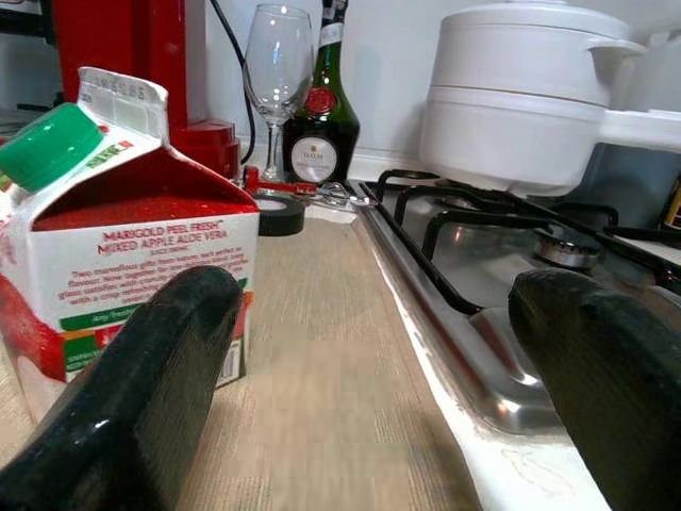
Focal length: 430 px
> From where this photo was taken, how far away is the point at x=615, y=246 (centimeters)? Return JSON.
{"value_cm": 29.8}
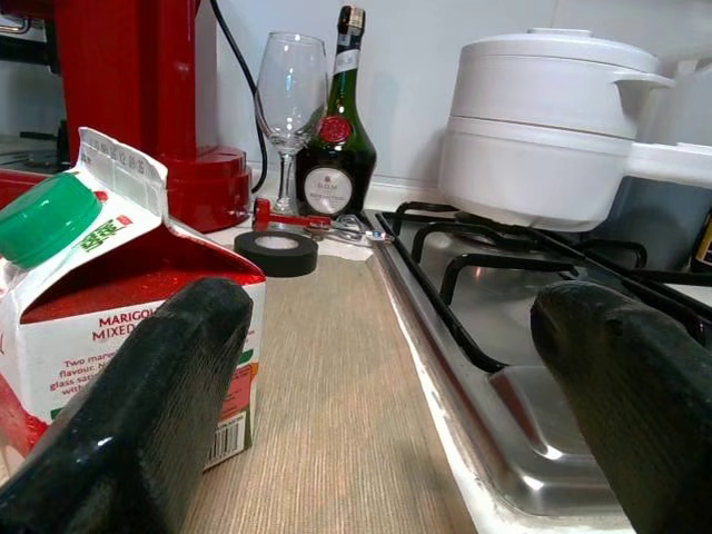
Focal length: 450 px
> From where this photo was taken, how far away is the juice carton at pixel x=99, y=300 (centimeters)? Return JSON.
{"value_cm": 11.9}
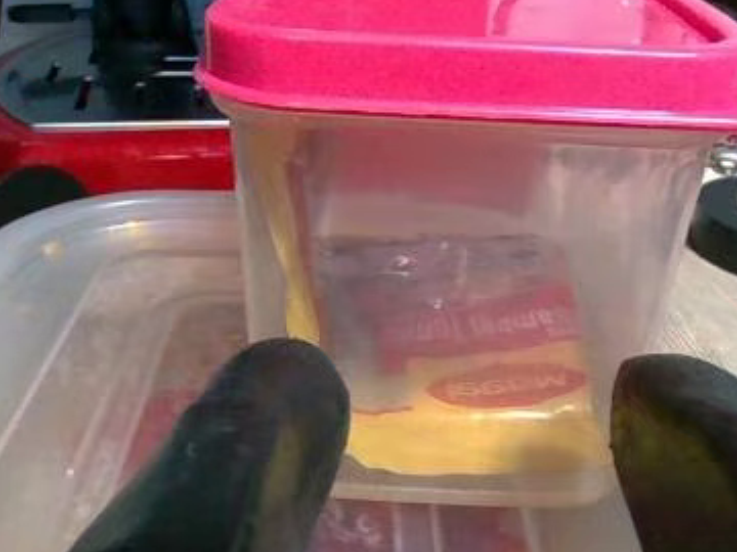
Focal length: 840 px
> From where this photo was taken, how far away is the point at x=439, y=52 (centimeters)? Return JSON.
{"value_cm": 10.4}
